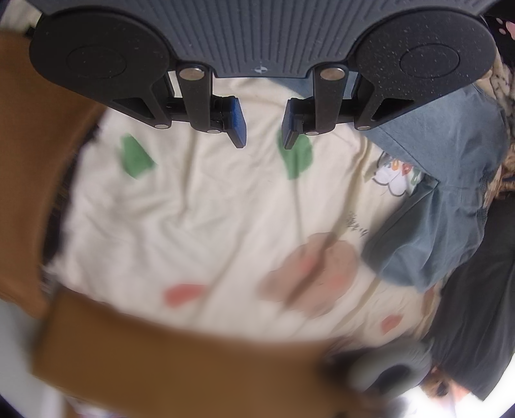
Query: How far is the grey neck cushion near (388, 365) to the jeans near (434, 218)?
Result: 47.6 cm
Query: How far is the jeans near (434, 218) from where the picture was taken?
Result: 41.4 cm
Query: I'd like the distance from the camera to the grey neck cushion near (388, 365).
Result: 52.3 cm
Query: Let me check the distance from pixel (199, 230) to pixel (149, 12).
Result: 32.0 cm
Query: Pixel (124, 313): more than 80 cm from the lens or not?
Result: No
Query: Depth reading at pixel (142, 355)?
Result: 33.5 cm
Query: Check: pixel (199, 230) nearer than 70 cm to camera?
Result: Yes
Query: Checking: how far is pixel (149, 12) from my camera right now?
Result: 3.4 cm
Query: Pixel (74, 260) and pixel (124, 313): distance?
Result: 13.8 cm
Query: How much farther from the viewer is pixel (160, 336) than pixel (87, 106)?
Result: 22.2 cm
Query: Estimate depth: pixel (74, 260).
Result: 29.7 cm
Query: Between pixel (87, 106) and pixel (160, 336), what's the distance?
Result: 43.5 cm
